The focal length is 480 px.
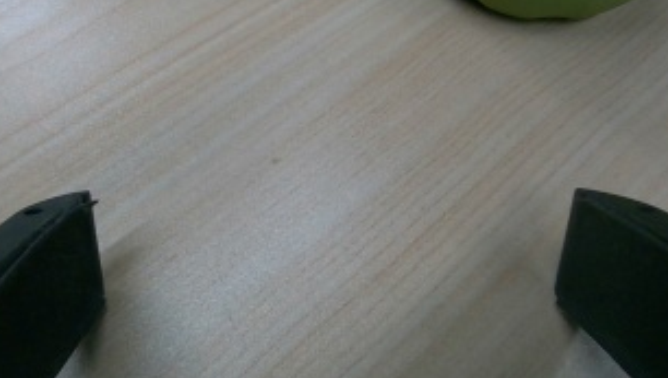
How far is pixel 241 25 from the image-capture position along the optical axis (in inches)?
5.00

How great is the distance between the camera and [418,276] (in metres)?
0.10

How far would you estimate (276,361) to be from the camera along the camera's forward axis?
3.60 inches

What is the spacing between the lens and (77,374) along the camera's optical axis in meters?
0.09

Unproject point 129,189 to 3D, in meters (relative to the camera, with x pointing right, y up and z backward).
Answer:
(-0.046, 0.000, -0.104)

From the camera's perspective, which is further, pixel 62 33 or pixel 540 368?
pixel 62 33

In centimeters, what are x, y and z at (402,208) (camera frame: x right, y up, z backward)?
(1.5, -0.4, -10.8)

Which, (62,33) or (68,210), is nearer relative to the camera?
(68,210)

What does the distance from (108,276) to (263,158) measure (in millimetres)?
42

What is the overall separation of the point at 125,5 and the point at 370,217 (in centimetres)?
9.1

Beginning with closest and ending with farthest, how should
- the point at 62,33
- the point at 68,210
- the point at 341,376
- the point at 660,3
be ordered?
the point at 68,210
the point at 341,376
the point at 62,33
the point at 660,3

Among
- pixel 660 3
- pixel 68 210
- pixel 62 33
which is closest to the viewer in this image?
pixel 68 210

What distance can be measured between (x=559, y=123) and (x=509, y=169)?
2.0 centimetres

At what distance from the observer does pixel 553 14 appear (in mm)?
129

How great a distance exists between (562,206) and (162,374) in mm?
92

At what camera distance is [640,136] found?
0.400ft

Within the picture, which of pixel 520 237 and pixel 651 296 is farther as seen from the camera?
pixel 520 237

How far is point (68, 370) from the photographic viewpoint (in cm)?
8.7

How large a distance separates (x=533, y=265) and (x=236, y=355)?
6.4 cm

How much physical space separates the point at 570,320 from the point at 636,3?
3.86 inches

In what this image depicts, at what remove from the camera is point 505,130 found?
11.9 centimetres

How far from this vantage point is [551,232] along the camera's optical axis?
0.356 ft

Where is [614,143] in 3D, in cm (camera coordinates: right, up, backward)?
(6.7, 1.1, -12.0)
